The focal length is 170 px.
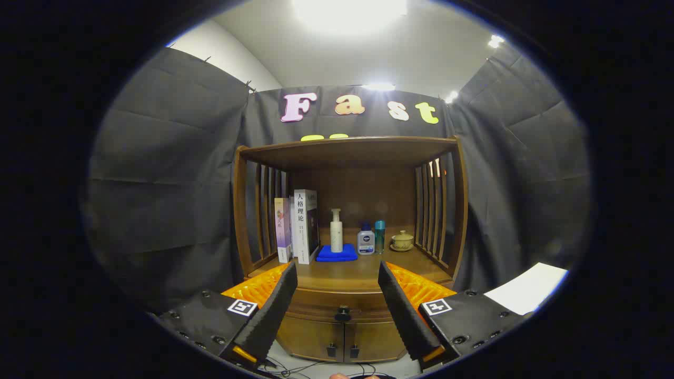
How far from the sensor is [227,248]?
0.780 m

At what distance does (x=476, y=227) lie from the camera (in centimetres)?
82.2

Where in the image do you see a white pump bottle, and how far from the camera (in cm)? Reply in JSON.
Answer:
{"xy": [337, 230], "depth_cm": 59.2}

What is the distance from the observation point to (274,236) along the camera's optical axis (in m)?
0.534

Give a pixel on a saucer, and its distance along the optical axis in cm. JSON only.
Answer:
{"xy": [395, 249], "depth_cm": 58.6}

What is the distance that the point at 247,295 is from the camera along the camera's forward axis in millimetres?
79

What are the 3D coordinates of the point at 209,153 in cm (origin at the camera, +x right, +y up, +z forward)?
(-82.4, 30.6, 81.7)

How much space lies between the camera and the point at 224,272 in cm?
71.2

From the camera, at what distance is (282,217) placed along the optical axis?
49.7 cm

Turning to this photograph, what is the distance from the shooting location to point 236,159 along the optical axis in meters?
0.390

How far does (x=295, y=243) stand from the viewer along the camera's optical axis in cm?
52.3

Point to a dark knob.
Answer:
(343, 315)

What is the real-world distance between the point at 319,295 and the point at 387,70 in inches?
111.65

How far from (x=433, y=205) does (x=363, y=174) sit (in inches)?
12.37

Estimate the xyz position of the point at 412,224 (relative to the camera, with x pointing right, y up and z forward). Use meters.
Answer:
(0.297, -0.132, 0.662)

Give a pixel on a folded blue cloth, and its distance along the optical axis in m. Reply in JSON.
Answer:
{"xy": [344, 256], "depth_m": 0.531}

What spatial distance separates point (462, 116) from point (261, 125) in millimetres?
1726

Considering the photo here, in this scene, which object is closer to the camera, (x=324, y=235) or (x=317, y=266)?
(x=317, y=266)

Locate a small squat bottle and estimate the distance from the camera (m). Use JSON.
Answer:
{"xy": [365, 241], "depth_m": 0.575}

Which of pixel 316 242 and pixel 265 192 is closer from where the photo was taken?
pixel 265 192

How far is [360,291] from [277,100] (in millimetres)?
1626

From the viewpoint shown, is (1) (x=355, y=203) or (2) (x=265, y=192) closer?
(2) (x=265, y=192)
